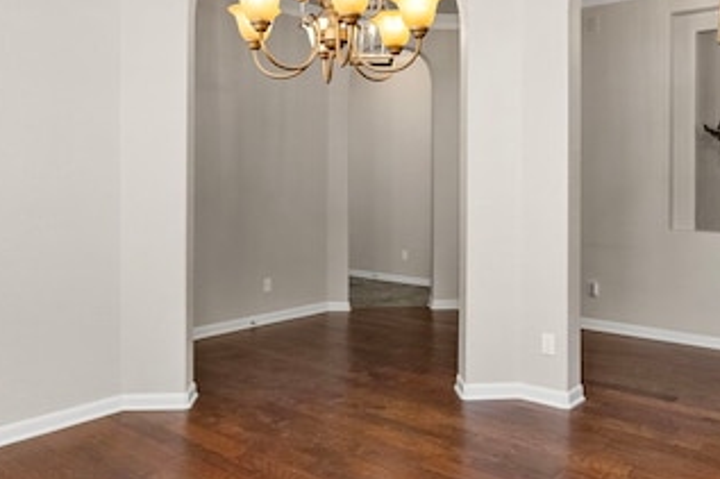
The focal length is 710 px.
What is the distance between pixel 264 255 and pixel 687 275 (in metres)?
3.45

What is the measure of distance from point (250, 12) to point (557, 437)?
253cm

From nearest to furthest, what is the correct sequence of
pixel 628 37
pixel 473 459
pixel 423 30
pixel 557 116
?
pixel 423 30, pixel 473 459, pixel 557 116, pixel 628 37

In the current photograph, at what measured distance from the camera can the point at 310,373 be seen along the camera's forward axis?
4769 mm

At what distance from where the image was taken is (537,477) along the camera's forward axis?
3.17 meters

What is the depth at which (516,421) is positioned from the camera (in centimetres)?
385

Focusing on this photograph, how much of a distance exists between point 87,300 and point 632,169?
4215 millimetres

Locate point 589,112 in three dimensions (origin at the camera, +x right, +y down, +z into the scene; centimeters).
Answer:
(198, -110, 598)

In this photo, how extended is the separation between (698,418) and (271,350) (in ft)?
9.48

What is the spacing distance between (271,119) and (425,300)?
2524 mm

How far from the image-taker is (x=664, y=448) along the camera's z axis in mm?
3480

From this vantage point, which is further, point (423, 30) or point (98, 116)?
point (98, 116)

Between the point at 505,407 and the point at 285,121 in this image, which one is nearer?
the point at 505,407

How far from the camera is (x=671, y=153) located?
554cm

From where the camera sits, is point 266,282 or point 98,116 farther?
point 266,282

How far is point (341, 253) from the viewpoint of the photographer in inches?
270

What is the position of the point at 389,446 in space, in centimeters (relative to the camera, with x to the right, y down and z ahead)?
(15, 98, 352)

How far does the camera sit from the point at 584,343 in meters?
5.53

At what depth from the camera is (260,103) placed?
6.09 meters

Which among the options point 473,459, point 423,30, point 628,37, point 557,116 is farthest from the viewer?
point 628,37

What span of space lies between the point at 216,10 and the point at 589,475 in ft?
14.2

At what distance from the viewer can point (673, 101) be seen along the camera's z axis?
217 inches

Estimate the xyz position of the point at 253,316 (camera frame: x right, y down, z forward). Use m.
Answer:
(-0.90, 0.64, 6.20)
